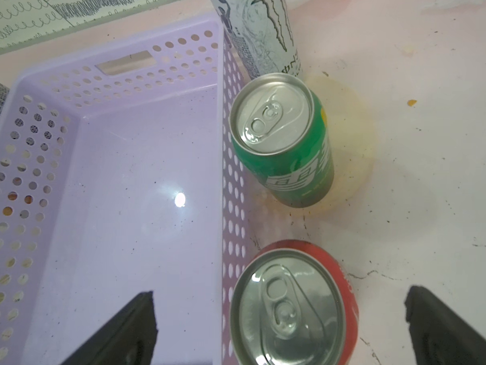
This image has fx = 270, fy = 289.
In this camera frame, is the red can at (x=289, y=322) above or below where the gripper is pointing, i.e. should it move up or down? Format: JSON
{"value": "down"}
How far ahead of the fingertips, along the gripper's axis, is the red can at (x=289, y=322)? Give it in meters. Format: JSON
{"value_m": 0.015}
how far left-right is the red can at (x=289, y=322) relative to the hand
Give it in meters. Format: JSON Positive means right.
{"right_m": 0.004}
